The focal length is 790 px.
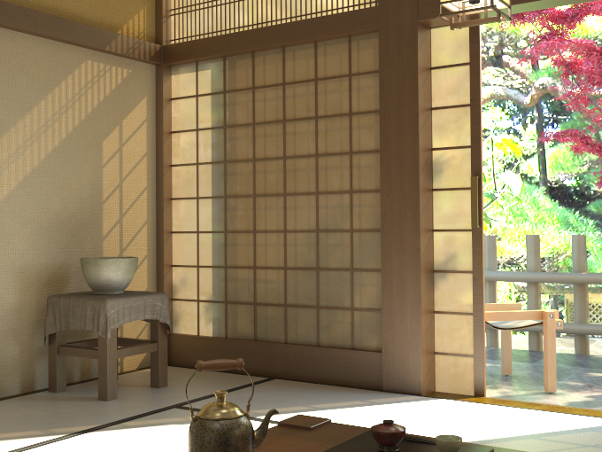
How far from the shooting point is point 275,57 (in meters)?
5.35

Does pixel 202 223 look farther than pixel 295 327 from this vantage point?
Yes

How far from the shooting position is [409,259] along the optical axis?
4.72m

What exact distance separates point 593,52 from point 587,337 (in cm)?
242

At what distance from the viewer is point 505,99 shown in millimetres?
10456

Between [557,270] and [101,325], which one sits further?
[557,270]

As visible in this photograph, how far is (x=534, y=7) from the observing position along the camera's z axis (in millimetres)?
4443

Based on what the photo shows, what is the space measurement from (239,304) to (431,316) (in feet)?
4.65

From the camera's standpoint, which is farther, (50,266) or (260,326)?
(260,326)

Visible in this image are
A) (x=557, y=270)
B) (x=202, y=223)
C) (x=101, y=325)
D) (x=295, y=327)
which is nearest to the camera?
(x=101, y=325)

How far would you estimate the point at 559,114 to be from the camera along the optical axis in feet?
33.7

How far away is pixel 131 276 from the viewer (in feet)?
15.9

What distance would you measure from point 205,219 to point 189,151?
529 mm

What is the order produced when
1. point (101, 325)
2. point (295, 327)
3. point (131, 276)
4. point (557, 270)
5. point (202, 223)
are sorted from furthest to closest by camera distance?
point (557, 270), point (202, 223), point (295, 327), point (131, 276), point (101, 325)

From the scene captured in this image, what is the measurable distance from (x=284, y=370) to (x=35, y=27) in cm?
272

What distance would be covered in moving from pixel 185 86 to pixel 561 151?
20.2 ft

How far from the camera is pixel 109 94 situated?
5430mm

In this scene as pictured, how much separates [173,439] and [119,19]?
314 cm

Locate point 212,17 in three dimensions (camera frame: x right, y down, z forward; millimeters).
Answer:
(-639, -1512, 5649)

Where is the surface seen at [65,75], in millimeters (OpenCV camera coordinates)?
(-1546, -987, 5102)

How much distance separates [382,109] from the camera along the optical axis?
4.82m

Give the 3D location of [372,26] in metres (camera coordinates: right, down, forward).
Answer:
(0.44, -1.24, 4.86)

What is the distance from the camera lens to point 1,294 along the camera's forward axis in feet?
15.3
